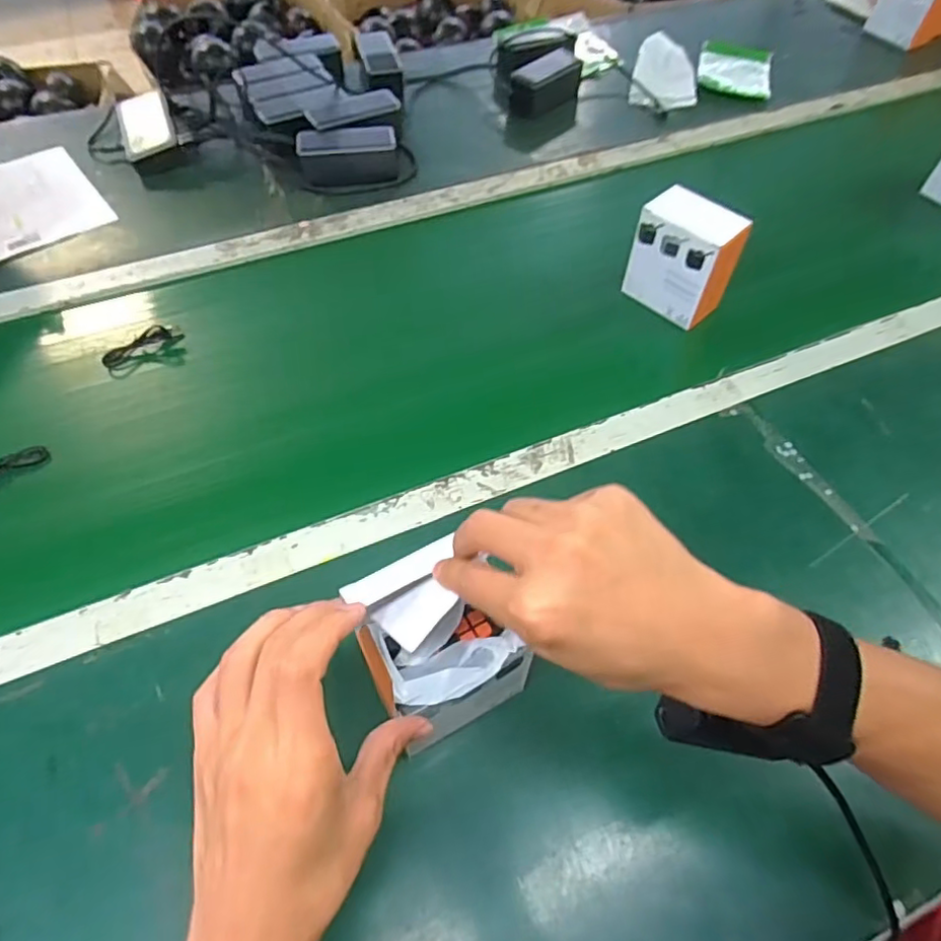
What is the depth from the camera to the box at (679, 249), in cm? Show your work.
Opposite edges: (710, 199), (655, 313)
Real span across the view ≈ 14.5 cm
Span in pixels = √((710 - 655)² + (313 - 199)²) = 127 px
Focal length ≈ 620 px
Distance = focal length × real span / span in pixels = 620 × 14.5 / 127 = 70.8 cm
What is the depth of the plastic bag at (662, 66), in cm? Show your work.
Opposite edges: (662, 31), (662, 109)
Real span across the view ≈ 13.5 cm
Span in pixels = 109 - 31 = 78 px
Distance = focal length × real span / span in pixels = 620 × 13.5 / 78 = 107.3 cm
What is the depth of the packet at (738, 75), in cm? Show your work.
Opposite edges: (697, 64), (770, 78)
Real span across the view ≈ 13.2 cm
Span in pixels = √((770 - 697)² + (78 - 64)²) = 74 px
Distance = focal length × real span / span in pixels = 620 × 13.2 / 74 = 110.6 cm
